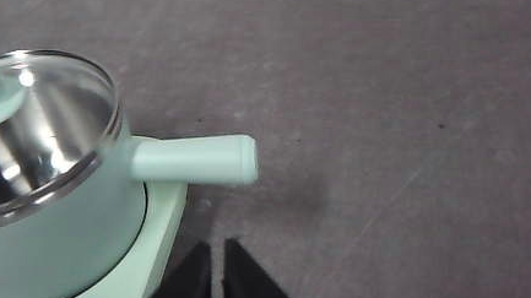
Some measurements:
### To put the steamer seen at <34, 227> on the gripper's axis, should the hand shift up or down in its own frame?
Move the gripper down.

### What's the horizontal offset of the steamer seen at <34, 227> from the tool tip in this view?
99 millimeters left, more or less.

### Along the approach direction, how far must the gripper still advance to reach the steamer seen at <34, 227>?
Roughly 159 millimeters ahead of the tips.

